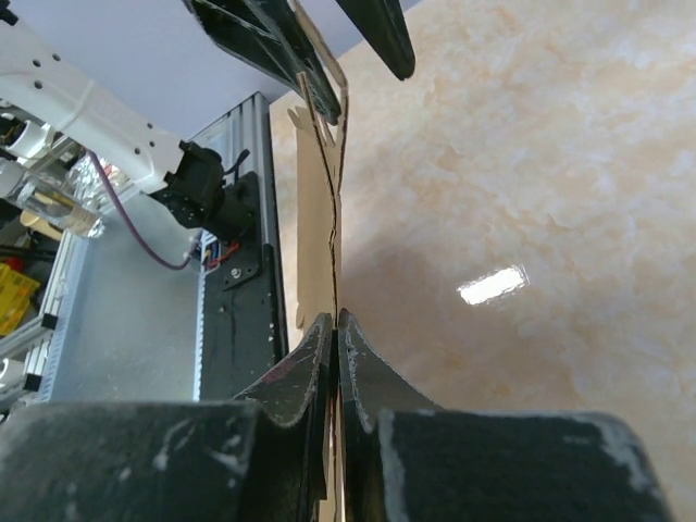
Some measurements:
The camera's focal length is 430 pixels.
Answer this for the image: point (x=156, y=79) closer to the camera than point (x=30, y=288)?
Yes.
What's the distance to point (x=507, y=96) from the camera position?
48 centimetres.
camera to point (x=45, y=381) distance pls
74 centimetres.
Quick one: depth of point (x=82, y=465)?
3 centimetres.
For this photo, is point (x=185, y=83) or point (x=425, y=289) closer to the camera?
Point (x=425, y=289).
What is the direct line distance between point (x=45, y=381) and point (x=82, y=465)?
89 centimetres.
Give the 3D distance separating point (x=507, y=96) and point (x=30, y=288).
333 centimetres.
